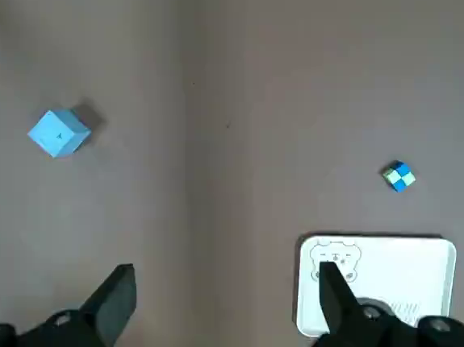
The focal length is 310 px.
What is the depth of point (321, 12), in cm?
55.2
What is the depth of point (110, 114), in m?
0.587
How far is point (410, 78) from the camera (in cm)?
56.7
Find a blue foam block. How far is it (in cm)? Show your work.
Pixel: (59, 133)
Opposite edges: (42, 149), (77, 115)
Size in pixels = √((77 - 42)² + (149 - 115)²) = 49 px
True size ≈ 8.4 cm
Distance = focal length × true size / size in pixels = 310 × 8.4 / 49 = 53.1 cm
